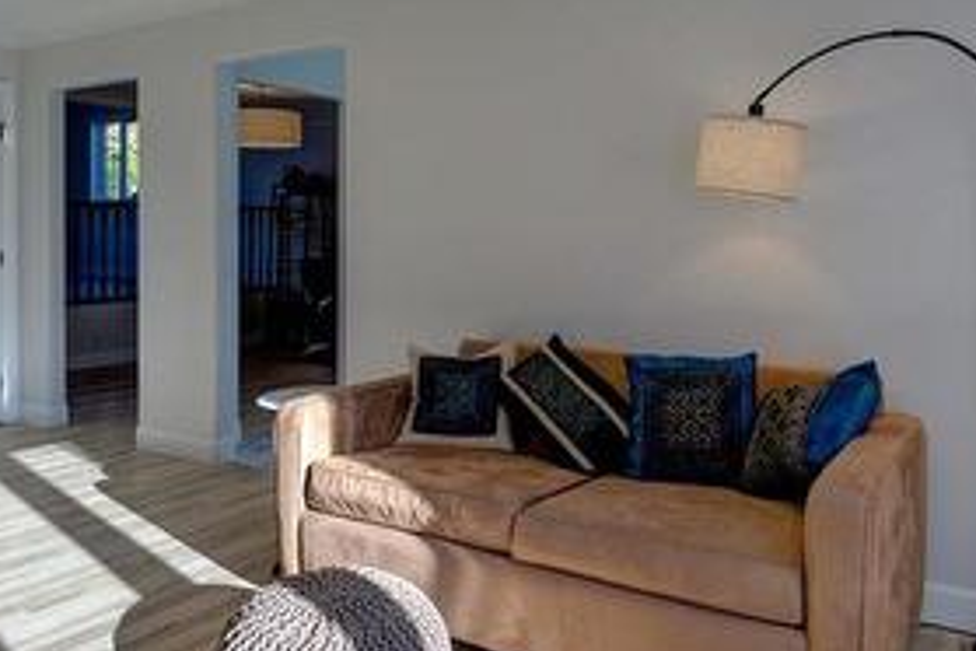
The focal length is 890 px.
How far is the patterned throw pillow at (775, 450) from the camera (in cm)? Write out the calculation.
Opposite edges: (785, 384), (775, 500)
Real span ≈ 33.1 cm
Span in pixels = √((785 − 775)² + (500 − 384)²) = 116 px
Depth = focal length × real span / span in pixels = 890 × 33.1 / 116 = 254.0 cm
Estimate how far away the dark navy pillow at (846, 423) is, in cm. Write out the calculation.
Opposite edges: (872, 360), (811, 477)
Real span ≈ 36.6 cm
Span in pixels = √((872 − 811)² + (477 − 360)²) = 132 px
Depth = focal length × real span / span in pixels = 890 × 36.6 / 132 = 246.8 cm
